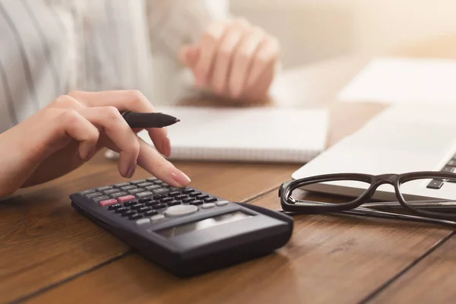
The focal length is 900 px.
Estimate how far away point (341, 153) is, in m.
0.72
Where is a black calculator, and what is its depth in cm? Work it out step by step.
Pixel: (184, 224)
Edges: (71, 204), (286, 242)
Apparent span = sqrt((286 - 71)^2 + (242 - 204)^2) = 218 px
Physical span: about 13.2 cm
Distance = focal length * physical span / apparent span = 900 * 13.2 / 218 = 54.5 cm
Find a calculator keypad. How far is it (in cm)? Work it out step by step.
Pixel: (150, 200)
Edges: (79, 192), (228, 203)
Apparent span = sqrt((228 - 79)^2 + (203 - 192)^2) = 149 px
Physical span: about 9.8 cm
Distance = focal length * physical span / apparent span = 900 * 9.8 / 149 = 59.2 cm
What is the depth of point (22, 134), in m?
0.64
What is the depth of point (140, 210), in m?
0.57
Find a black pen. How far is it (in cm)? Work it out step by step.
Pixel: (148, 119)
Edges: (122, 116), (179, 121)
Apparent span = sqrt((179 - 122)^2 + (121 - 116)^2) = 57 px
Physical span: about 4.1 cm
Distance = focal length * physical span / apparent span = 900 * 4.1 / 57 = 64.7 cm
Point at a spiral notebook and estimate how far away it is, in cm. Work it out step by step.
Pixel: (246, 134)
Edges: (138, 134), (327, 134)
Apparent span = 327 - 138 = 189 px
Physical span: about 16.9 cm
Distance = focal length * physical span / apparent span = 900 * 16.9 / 189 = 80.5 cm
